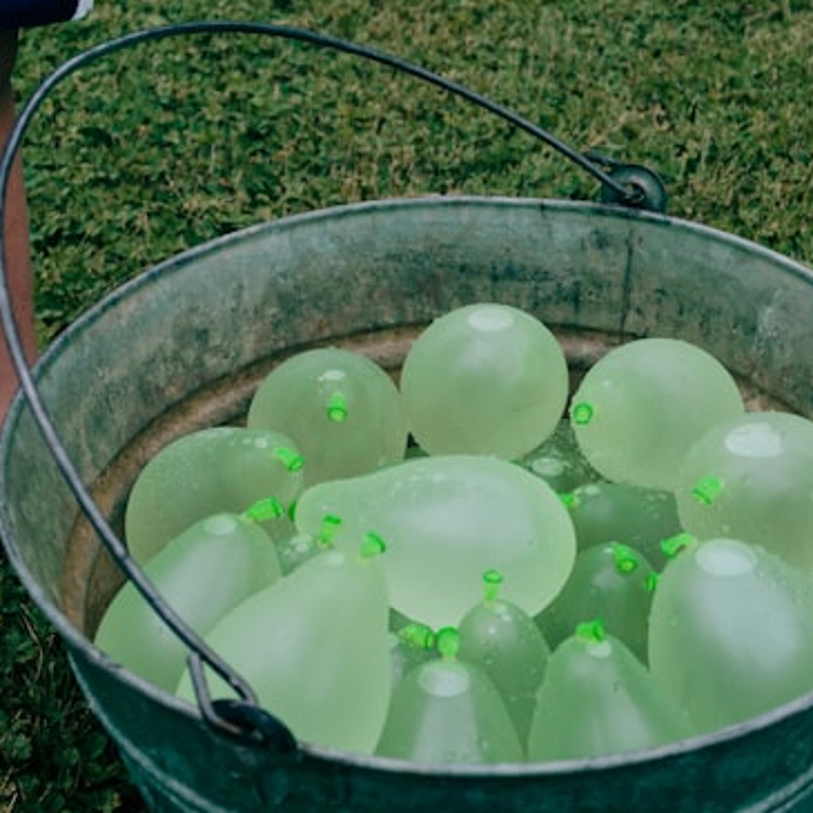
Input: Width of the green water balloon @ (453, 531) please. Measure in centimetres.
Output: 8.0 cm
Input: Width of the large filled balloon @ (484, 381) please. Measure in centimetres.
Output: 7.9 cm
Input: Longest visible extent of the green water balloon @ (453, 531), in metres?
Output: 0.130 m
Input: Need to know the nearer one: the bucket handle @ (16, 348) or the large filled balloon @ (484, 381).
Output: the bucket handle
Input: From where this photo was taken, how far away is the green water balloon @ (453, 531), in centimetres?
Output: 93.0 cm
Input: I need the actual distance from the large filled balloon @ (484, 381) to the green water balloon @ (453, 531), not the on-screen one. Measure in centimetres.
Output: 12.7 cm
